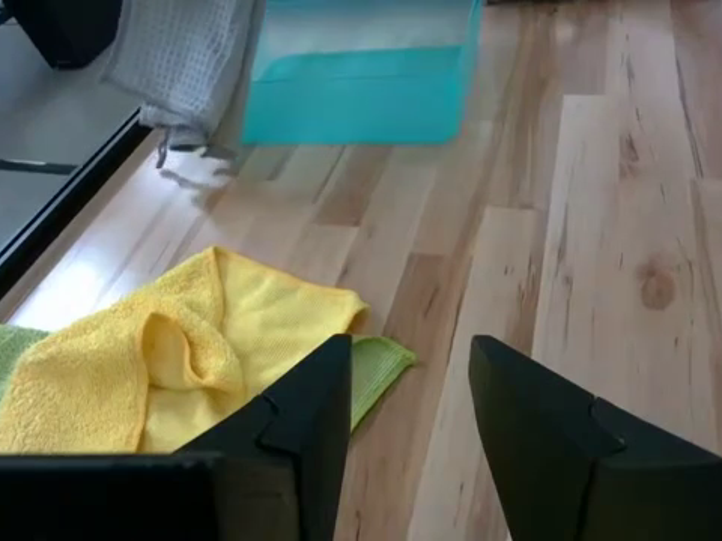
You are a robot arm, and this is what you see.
Looking at this photo, would you say the point at (381, 493) is nearer to the camera than the point at (554, 427)? Write 1 for yes and 0 for no.
0
The point at (381, 493) from the point at (638, 498), distance (centimeters)?
20.9cm
How far off is the point at (579, 415) from whoever took this picture (centimeters)?
6.8cm
The point at (6, 418) or the point at (157, 164), which one's closer?
the point at (6, 418)
From where the camera stands, is the point at (638, 498) or the point at (447, 108) closer?
the point at (638, 498)
Quick check: how far is the point at (554, 427) from the point at (447, 108) (centimeters)?
35.3cm
If you stretched a string from the point at (157, 164) straight to the point at (579, 415), how long would it be (centimeters)?
48.7cm
